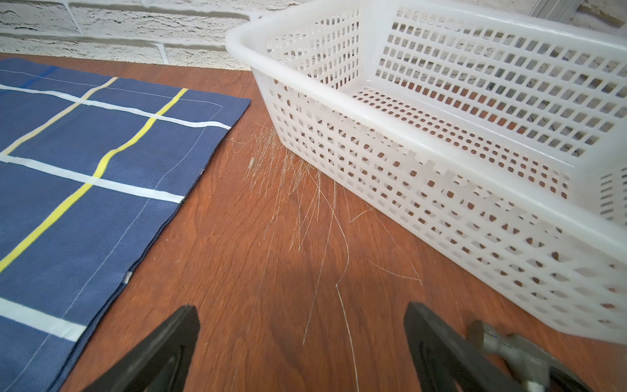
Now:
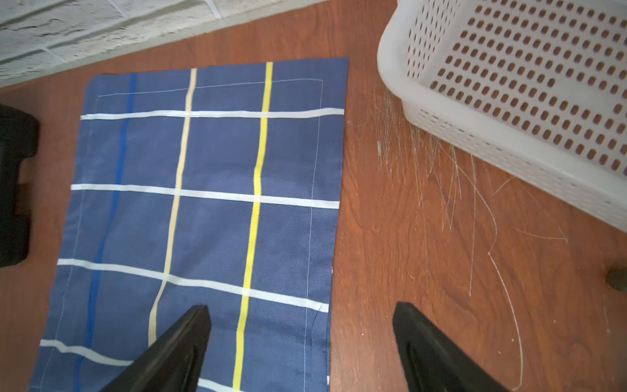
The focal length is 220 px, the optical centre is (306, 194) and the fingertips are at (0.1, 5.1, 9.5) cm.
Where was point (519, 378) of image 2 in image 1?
out of view
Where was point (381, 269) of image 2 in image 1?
[198, 287]
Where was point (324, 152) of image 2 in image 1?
[195, 153]
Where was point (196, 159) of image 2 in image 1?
[54, 133]
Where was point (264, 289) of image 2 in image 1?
[5, 294]
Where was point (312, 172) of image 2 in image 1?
[171, 166]
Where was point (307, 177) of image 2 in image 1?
[162, 169]
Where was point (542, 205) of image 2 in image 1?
[396, 240]
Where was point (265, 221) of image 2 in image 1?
[82, 206]
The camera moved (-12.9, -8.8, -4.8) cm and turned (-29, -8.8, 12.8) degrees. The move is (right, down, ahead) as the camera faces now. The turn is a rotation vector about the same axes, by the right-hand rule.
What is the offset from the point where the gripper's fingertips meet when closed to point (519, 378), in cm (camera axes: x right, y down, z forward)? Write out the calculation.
Same point in image 1: out of view, so can't triangulate
Estimated depth ~ 20.4 cm
Right of the camera ~ 19.9 cm
Down from the camera ~ 16.0 cm
Offset = (right, down, depth) - fingertips = (19.9, 16.0, 20.4) - (0.1, 5.1, 9.5) = (19.8, 10.9, 10.9) cm
Would closing now pinch that exact spot? no
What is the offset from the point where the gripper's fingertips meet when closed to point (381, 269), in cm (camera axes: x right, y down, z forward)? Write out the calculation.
Same point in image 1: (198, 287)
Lens distortion: small
With the camera's turn undone = (198, 287) rotated by (29, 8.8, -12.8) degrees = (253, 184)
Shift in x = 253 - 381 = -128 px
Pixels from centre = 253 - 306 = -53 px
Depth = (focal length * move right - pixels from centre * move ahead) / shift = (220 * (-12.9) - (-53) * (-4.8)) / (-128) = (-2838 - 254.4) / (-128) = -3092.4 / (-128) = 24.2 cm
Right of the camera ~ 8.3 cm
Down from the camera ~ 7.6 cm
Offset = (right, down, depth) - fingertips = (8.3, 7.6, 24.2) - (0.1, 5.1, 9.5) = (8.2, 2.5, 14.7) cm
Would closing now pinch that exact spot? no
